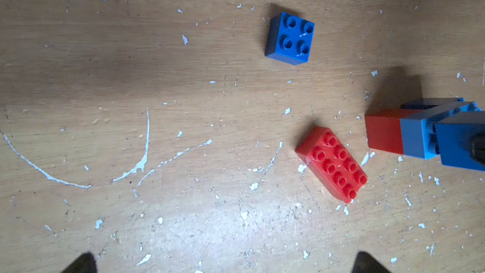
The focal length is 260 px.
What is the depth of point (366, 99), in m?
0.267
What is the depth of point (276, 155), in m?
0.243
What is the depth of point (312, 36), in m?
0.245
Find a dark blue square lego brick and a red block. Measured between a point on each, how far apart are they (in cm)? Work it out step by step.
Dark blue square lego brick: pixel (291, 30), depth ≈ 21.8 cm
Red block: pixel (322, 152), depth ≈ 23.2 cm
Offset in the image plane ≈ 10.2 cm
Depth offset = 23.2 - 21.8 = 1.4 cm
Distance = √(offset in the image plane² + depth offset²) = √(10.2² + 1.4²) = 10.3 cm
